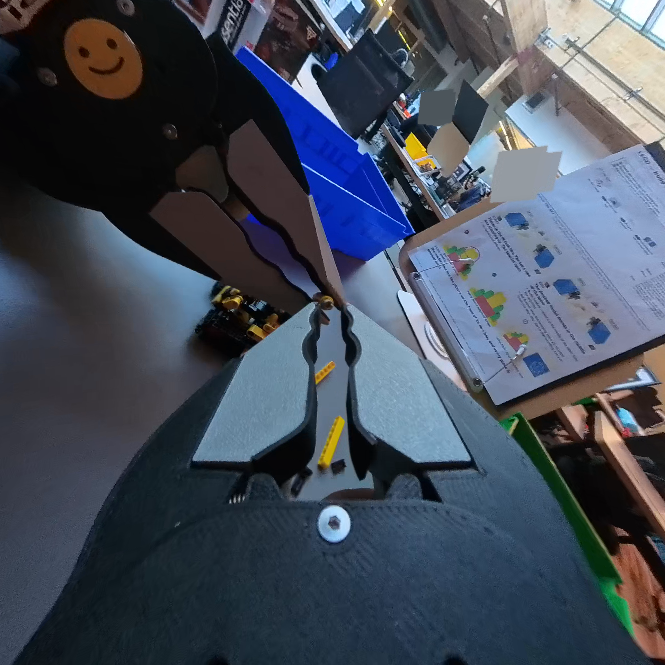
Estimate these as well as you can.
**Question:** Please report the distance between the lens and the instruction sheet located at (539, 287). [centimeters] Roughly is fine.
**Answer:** Around 43 cm.

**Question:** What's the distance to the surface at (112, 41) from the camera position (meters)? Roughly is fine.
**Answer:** I'd estimate 0.11 m.

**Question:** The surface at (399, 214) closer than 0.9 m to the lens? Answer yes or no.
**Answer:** yes

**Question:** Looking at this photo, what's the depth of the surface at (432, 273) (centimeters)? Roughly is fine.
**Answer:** Its depth is about 47 cm.

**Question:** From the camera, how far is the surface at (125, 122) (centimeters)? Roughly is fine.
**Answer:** Around 11 cm.

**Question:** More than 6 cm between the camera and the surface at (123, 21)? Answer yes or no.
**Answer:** yes

